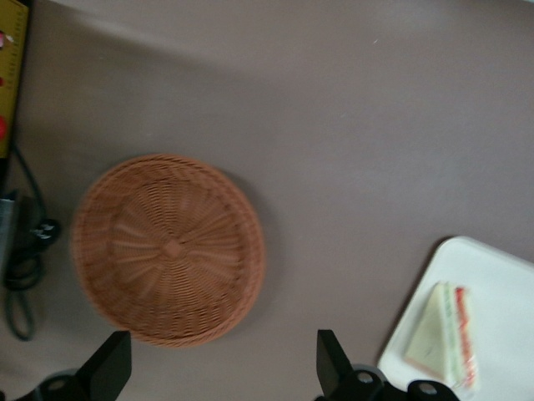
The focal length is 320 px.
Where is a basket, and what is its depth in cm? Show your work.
Pixel: (168, 246)
Edge pixels: (92, 186), (245, 314)
Span in pixels = sqrt((245 - 92)^2 + (314 - 186)^2) = 199 px
Actual span: about 29.1 cm
Depth = focal length * actual span / span in pixels = 320 * 29.1 / 199 = 46.8 cm
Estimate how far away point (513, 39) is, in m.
0.450
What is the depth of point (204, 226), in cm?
50.2
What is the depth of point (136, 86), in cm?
49.5
